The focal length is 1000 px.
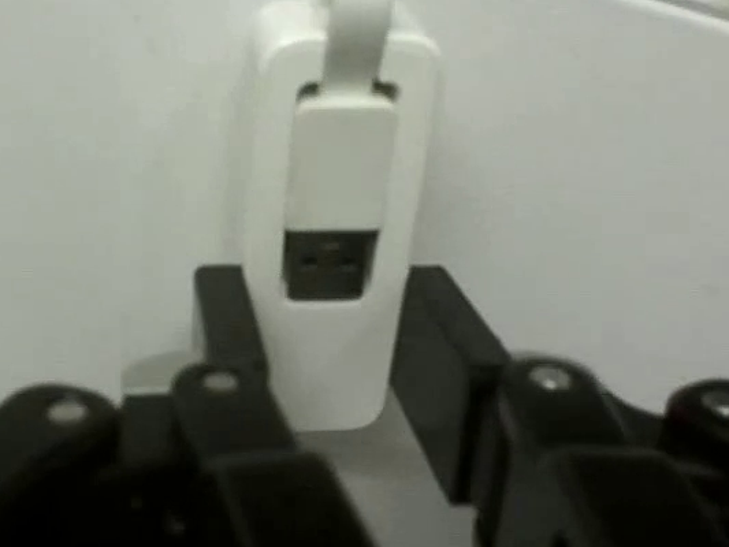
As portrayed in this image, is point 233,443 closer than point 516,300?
Yes

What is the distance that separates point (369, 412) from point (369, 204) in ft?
0.13

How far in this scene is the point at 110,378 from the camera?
0.633 ft

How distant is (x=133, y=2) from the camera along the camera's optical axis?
0.16 metres

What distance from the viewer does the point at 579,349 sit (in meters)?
0.21

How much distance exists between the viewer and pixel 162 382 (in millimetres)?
195

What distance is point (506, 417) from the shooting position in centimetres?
12.8

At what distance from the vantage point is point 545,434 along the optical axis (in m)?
0.12

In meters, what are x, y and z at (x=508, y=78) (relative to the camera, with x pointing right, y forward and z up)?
(0.023, 0.177, 0.033)

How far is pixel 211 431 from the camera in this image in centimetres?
11.4

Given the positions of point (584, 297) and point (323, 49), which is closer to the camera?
point (323, 49)

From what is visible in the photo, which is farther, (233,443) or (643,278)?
(643,278)

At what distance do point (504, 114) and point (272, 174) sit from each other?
4.9cm

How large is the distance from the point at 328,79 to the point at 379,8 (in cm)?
1.2

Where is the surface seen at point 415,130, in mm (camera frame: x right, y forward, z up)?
(7, 153, 21)

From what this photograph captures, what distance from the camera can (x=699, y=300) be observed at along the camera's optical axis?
207 millimetres

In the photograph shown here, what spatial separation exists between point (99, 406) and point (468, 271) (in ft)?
0.31

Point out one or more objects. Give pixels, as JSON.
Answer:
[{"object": "white cable", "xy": [337, 189]}]
